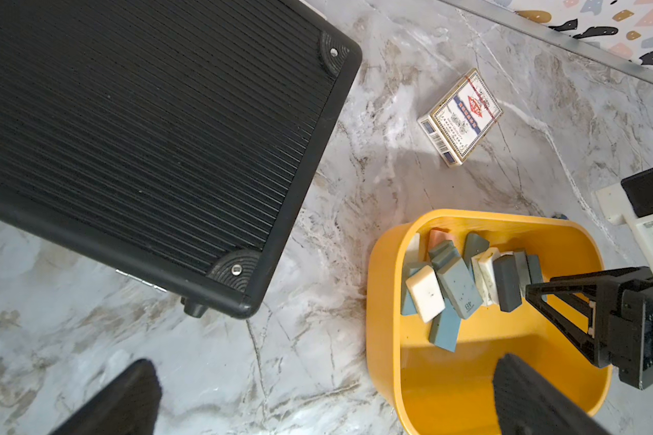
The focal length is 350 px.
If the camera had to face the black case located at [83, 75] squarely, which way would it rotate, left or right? left
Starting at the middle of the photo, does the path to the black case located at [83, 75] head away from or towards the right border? away from
